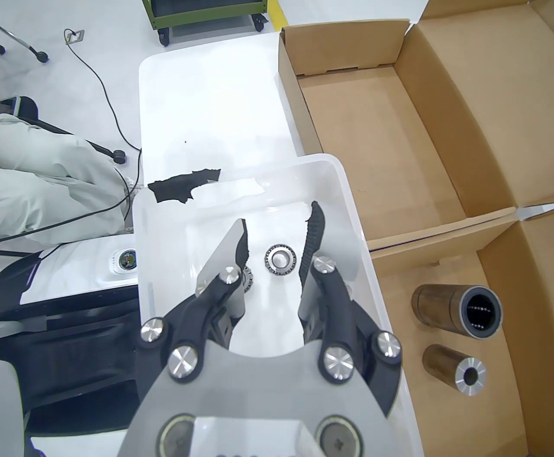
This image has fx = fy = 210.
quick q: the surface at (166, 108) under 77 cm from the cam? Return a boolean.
true
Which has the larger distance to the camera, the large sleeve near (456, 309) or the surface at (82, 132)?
surface at (82, 132)
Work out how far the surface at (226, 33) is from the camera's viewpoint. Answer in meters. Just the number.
1.173
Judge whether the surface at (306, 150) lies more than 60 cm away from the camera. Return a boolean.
false
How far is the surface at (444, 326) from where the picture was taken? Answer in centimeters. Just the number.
20.1
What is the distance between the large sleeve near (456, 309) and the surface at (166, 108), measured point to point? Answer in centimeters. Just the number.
45.6
